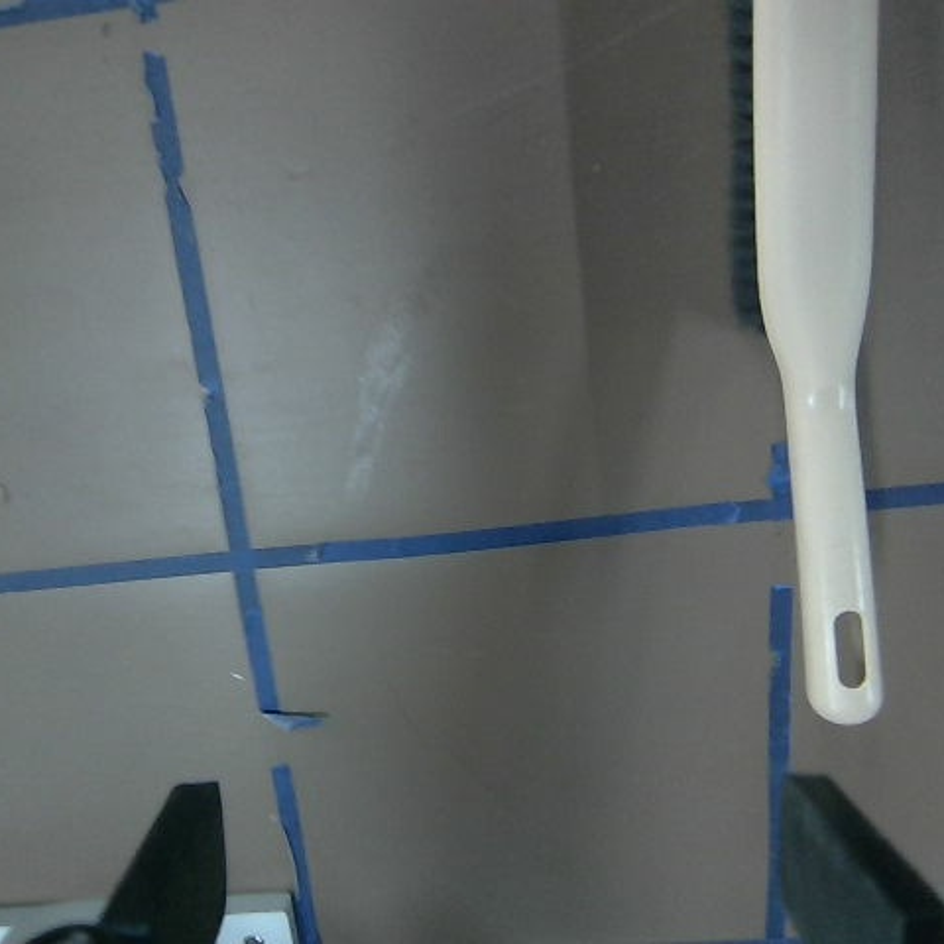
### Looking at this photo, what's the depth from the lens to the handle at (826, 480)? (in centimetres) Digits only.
33.8

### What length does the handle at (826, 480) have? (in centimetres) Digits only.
12.8

